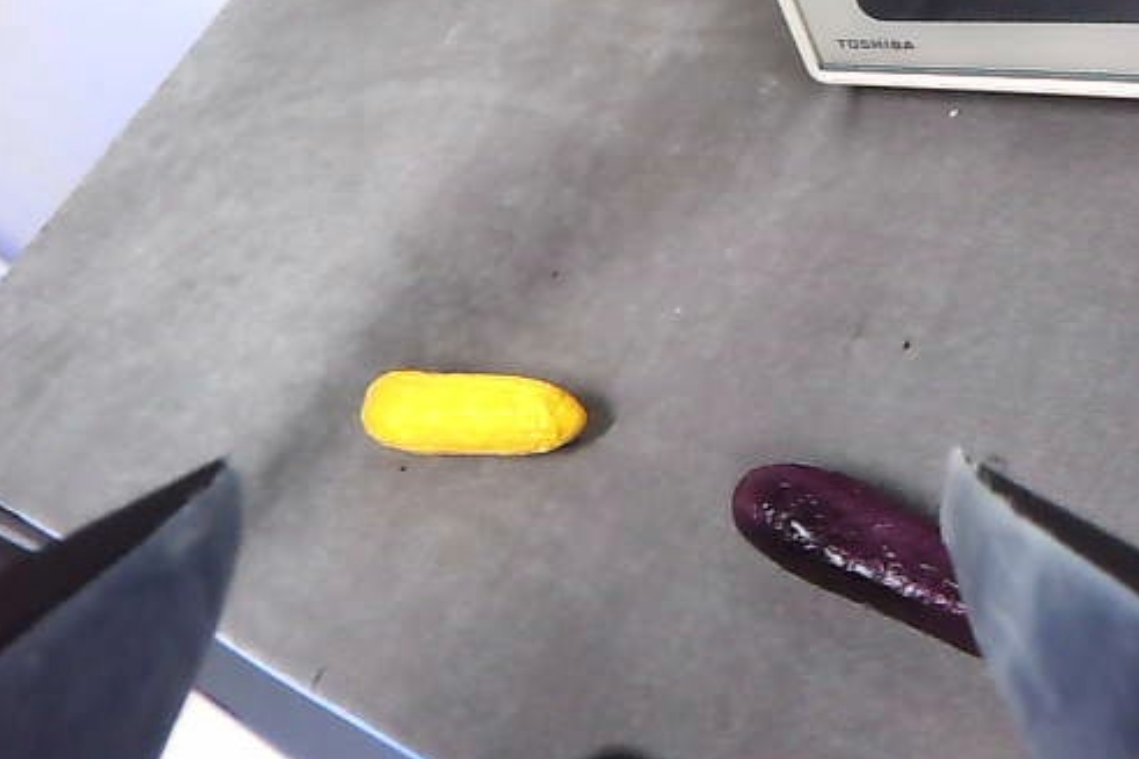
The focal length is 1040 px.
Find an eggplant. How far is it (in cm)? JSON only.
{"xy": [852, 544], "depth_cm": 41.0}
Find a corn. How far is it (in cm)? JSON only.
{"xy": [474, 416], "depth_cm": 52.6}
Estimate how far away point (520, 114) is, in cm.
71.3
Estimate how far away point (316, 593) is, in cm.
55.6
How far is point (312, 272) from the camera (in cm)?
71.5
